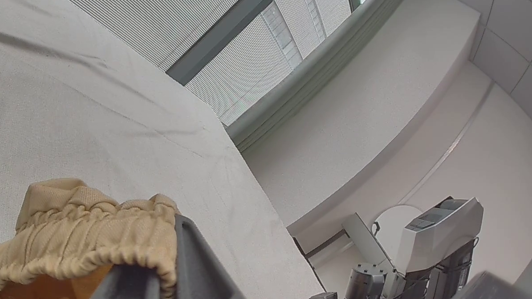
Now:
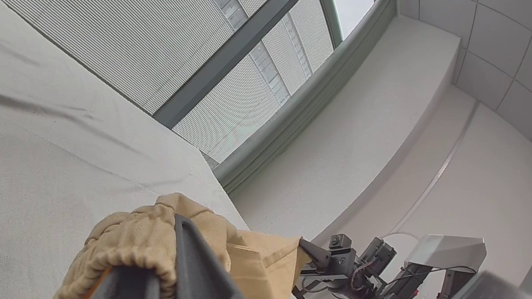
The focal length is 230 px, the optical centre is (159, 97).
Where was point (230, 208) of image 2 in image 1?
[242, 165]
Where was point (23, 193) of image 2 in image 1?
[37, 128]
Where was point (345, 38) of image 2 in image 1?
[363, 1]
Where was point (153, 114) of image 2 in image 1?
[165, 70]
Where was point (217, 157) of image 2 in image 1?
[229, 118]
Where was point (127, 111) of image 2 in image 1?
[140, 66]
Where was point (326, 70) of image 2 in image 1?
[340, 34]
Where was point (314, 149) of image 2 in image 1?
[325, 114]
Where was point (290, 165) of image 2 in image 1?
[302, 129]
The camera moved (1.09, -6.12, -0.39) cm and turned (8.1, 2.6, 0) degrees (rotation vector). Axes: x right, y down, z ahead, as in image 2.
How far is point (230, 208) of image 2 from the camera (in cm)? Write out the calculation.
Same point in image 1: (242, 165)
Lens distortion: too large to triangulate
Depth ≈ 115.1 cm
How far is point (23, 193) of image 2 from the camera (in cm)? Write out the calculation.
Same point in image 1: (37, 128)
Lens distortion: too large to triangulate
Depth ≈ 32.5 cm
